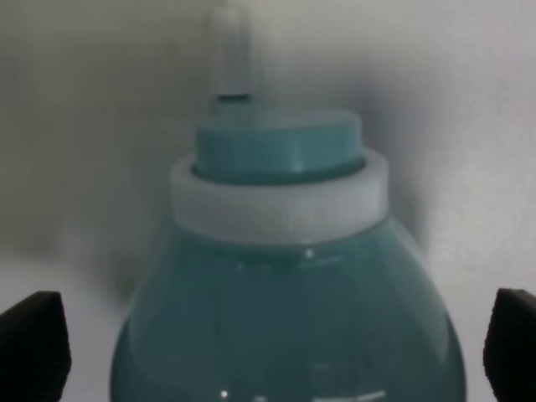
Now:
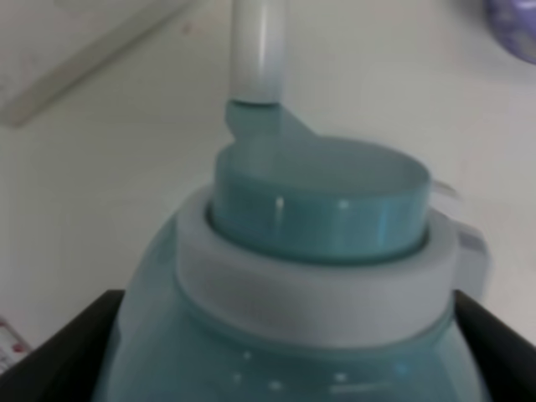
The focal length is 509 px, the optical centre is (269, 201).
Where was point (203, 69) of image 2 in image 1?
out of view
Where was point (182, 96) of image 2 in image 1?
out of view
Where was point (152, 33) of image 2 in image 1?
out of view
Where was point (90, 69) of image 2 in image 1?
out of view
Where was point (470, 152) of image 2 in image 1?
out of view
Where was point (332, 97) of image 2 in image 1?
out of view
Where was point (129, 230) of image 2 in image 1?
out of view
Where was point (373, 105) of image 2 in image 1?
out of view
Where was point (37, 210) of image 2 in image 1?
out of view
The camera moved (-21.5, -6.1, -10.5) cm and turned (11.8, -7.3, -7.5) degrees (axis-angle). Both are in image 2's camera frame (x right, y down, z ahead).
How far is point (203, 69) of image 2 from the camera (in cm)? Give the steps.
Match in image 1: out of view, so can't triangulate
Depth ≈ 26.9 cm
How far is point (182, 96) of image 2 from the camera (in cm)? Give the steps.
Match in image 1: out of view, so can't triangulate
Depth ≈ 27.2 cm
